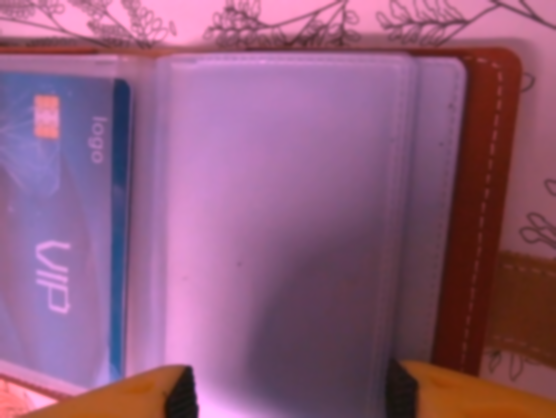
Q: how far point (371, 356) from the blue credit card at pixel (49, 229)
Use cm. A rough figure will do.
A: 9 cm
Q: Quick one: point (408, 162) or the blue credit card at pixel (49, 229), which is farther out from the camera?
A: the blue credit card at pixel (49, 229)
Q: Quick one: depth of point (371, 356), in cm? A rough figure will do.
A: 10 cm
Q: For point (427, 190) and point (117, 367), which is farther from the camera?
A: point (117, 367)
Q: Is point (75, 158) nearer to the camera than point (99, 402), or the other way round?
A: point (99, 402)
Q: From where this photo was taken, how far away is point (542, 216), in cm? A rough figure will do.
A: 9 cm
